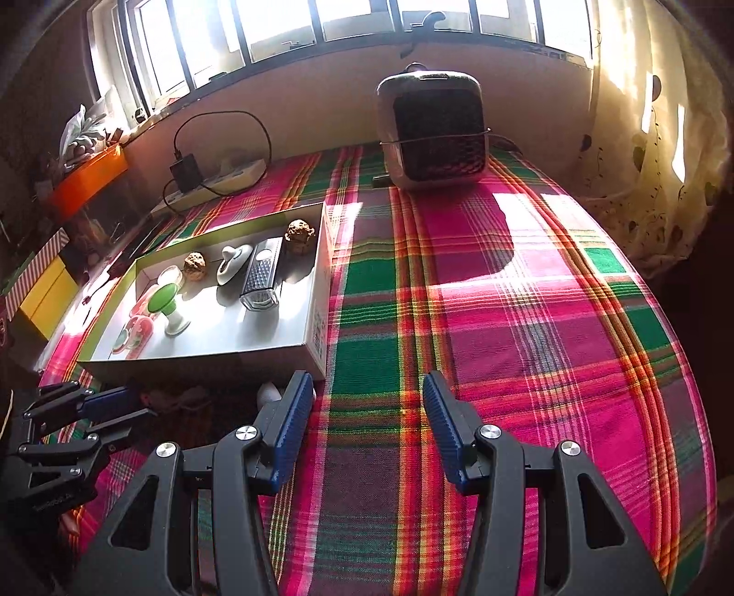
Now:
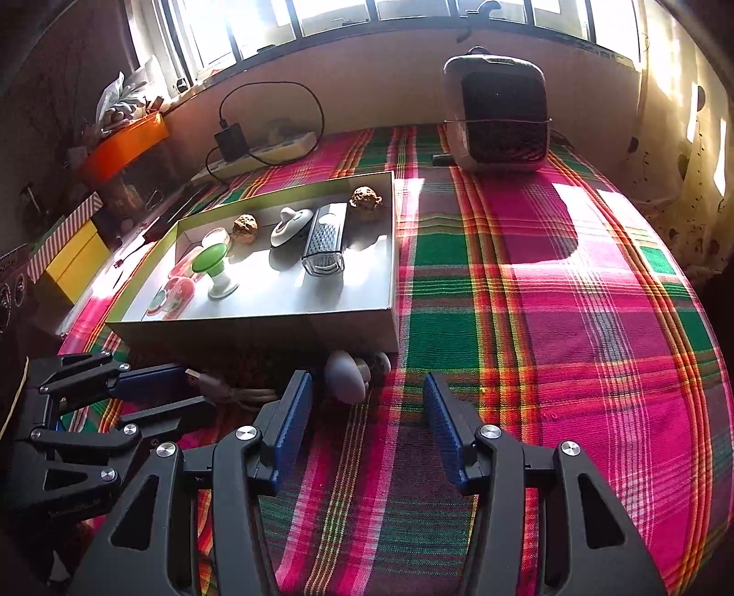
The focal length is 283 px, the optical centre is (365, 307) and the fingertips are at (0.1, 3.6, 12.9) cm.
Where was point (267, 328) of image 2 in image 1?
[212, 366]
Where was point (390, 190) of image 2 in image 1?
[320, 222]
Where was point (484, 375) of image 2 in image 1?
[405, 397]
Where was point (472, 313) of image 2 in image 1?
[395, 338]
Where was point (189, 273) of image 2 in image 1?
[147, 313]
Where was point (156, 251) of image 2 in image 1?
[119, 289]
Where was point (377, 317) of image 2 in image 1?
[295, 352]
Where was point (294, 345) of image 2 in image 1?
[235, 379]
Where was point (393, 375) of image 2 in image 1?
[319, 401]
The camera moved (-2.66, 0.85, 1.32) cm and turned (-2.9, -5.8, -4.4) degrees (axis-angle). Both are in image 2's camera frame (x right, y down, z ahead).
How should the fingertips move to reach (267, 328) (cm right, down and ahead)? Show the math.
Match in image 1: (212, 366)
Lens distortion: too large to triangulate
Depth ~ 13.6 cm
Right of the camera ~ -4.9 cm
Down from the camera ~ 1.1 cm
Offset = (right, down, depth) - fingertips = (-4.9, 1.1, 13.6) - (0.1, 3.6, 12.9) = (-5.0, -2.5, 0.7) cm
If I closed now, would that point be between the fingertips? no
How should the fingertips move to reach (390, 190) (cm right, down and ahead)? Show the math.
Match in image 1: (320, 222)
Lens distortion: too large to triangulate
Depth ~ 21.9 cm
Right of the camera ~ 2.1 cm
Down from the camera ~ -9.7 cm
Offset = (right, down, depth) - fingertips = (2.1, -9.7, 21.9) - (0.1, 3.6, 12.9) = (2.0, -13.3, 9.0) cm
If I closed now, would that point be between the fingertips? no
